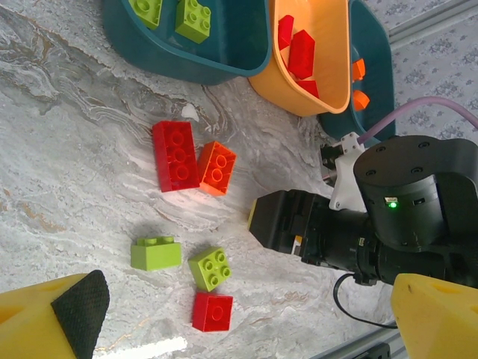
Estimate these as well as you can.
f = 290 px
Query: Suppose the arm on whichever side of the frame is closer handles the lime green brick seen at (151, 253). Is that the left-side arm?
(A) yes
(B) no
Result: (A)
Query: If the image is covered over from the bottom upward, is the orange brick seen at (216, 162) hidden before the lime green brick seen at (151, 253)?
(A) yes
(B) no
Result: (B)
